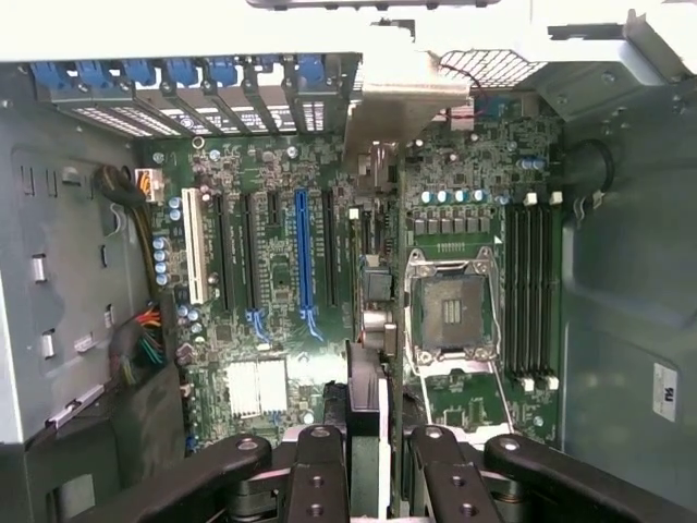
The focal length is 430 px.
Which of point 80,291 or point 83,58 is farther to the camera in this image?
point 80,291

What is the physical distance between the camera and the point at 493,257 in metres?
0.341

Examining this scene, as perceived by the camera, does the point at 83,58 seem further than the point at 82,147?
No

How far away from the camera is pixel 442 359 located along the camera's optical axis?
1.123 ft

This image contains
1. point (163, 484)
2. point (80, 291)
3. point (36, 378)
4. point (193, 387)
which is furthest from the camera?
point (193, 387)

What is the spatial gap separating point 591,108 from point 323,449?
0.259m

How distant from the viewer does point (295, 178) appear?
32.7 centimetres

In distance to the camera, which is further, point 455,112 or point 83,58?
point 455,112

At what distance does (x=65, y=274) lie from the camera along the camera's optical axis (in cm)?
23.0

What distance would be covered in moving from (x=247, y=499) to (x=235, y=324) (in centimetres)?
25.1

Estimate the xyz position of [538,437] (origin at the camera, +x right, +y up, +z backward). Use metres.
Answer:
(0.162, -0.145, -0.361)

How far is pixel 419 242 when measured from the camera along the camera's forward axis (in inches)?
13.26

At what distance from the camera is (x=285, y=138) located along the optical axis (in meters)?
0.324

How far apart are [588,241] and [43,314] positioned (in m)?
0.343

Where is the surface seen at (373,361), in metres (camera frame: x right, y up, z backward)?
(0.009, -0.032, -0.144)

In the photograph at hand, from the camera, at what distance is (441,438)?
10.5 centimetres

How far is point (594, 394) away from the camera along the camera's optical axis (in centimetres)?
30.9

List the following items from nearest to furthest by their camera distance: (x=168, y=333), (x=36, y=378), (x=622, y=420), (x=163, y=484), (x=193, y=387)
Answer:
(x=163, y=484), (x=36, y=378), (x=622, y=420), (x=168, y=333), (x=193, y=387)

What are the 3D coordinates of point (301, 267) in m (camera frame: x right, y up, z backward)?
(-0.035, -0.001, -0.328)

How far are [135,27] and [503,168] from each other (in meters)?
0.265

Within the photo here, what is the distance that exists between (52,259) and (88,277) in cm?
3.6

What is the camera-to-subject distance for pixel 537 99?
30.3 centimetres

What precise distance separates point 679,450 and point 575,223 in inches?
6.49
